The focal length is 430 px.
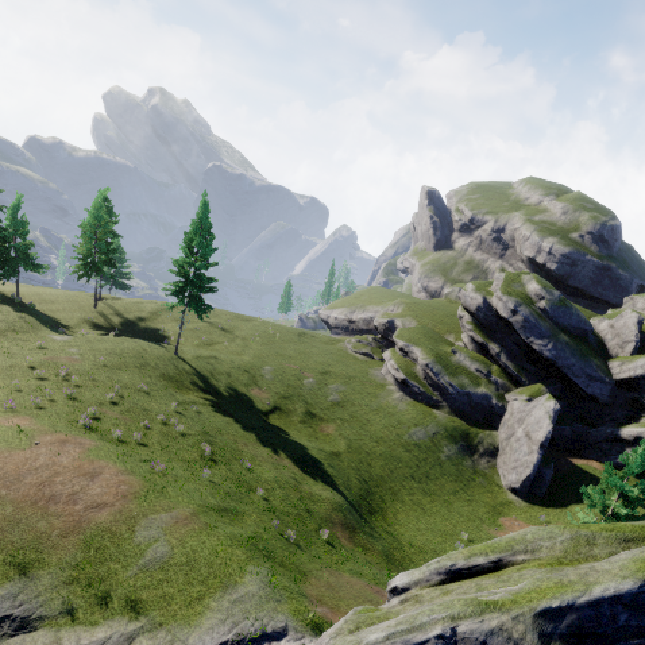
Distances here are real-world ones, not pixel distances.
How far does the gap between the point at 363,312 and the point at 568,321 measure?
29033 mm

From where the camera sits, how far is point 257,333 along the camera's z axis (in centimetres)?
5571

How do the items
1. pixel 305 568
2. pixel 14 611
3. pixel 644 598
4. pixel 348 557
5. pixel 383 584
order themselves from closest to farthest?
pixel 644 598 → pixel 14 611 → pixel 305 568 → pixel 383 584 → pixel 348 557

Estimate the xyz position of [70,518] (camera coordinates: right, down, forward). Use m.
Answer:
(-10.30, 8.08, 17.25)

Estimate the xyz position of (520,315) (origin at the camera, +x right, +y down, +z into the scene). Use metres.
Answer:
(20.38, -0.61, 44.37)

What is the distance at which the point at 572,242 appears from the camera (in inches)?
2548

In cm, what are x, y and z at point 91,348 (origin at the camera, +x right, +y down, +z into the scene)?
(-1976, 239, 3712)

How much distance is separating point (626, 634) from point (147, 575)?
15.0 metres

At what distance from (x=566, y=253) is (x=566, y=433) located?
3108cm

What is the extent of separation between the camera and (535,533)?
34.2 feet

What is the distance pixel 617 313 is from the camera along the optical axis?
167ft

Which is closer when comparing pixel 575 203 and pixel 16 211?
pixel 16 211

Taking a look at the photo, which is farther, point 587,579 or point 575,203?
point 575,203

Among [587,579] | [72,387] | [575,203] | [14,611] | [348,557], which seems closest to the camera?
[587,579]

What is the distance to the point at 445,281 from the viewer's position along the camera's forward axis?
74.3m

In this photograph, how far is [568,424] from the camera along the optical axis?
4243 centimetres

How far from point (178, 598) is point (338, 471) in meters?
20.1

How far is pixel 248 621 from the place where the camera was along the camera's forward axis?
1403 cm

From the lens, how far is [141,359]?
38.2 metres

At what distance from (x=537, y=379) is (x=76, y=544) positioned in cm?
4395

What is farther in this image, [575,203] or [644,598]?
[575,203]

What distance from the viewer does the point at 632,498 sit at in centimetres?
2381

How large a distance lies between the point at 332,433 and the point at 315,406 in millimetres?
3879
